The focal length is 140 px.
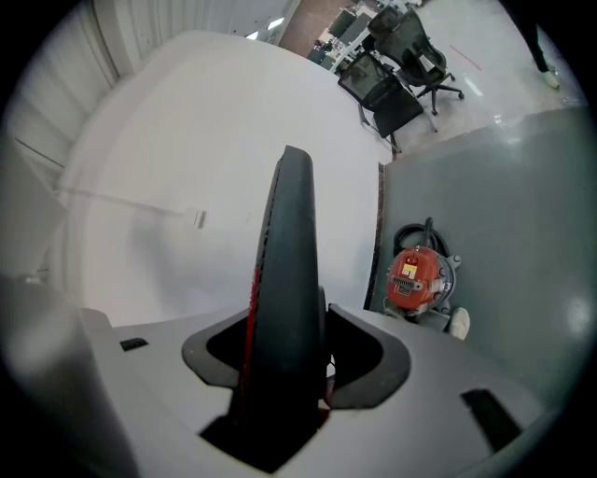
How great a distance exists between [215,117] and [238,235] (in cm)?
73.4

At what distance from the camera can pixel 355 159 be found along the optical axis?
103.5cm

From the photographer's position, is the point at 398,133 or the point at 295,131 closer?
the point at 295,131

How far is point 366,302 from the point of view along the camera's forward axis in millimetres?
1048

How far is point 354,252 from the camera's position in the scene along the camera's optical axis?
99.3 centimetres

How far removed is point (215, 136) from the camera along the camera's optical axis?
2.021ft

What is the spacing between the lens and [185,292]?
56.0 cm

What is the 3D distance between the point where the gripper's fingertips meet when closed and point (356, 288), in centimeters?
105.5

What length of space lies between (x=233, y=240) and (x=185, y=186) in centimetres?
37.4

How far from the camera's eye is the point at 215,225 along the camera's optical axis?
63.2 cm

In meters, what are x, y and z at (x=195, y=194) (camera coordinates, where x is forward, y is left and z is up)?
(0.590, 0.504, 0.219)

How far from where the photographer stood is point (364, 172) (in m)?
1.071

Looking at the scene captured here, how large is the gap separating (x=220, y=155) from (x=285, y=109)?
59.3 centimetres

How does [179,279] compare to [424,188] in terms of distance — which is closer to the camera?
[179,279]

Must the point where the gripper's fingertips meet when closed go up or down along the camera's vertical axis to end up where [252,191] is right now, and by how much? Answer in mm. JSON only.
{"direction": "up", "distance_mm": 304}

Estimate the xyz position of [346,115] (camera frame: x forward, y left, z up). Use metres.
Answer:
(1.031, -0.461, 1.162)

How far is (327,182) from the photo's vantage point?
906 millimetres

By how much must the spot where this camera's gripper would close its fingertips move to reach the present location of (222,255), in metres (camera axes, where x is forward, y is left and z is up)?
(0.539, 0.364, -0.028)

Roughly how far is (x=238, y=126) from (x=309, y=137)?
47.4cm

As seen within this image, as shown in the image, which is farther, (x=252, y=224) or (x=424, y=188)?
(x=424, y=188)

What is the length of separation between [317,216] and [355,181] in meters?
0.483

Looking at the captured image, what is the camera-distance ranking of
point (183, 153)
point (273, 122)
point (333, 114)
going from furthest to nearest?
point (333, 114), point (273, 122), point (183, 153)

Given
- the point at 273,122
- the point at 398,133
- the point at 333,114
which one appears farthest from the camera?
the point at 398,133

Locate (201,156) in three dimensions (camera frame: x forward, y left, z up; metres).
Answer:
(0.592, 0.507, 0.434)

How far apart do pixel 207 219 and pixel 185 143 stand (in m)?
0.459

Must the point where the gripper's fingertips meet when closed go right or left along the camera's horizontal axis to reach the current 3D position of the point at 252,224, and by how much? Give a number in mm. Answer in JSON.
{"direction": "left", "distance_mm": 227}

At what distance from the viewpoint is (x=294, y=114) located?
814 mm
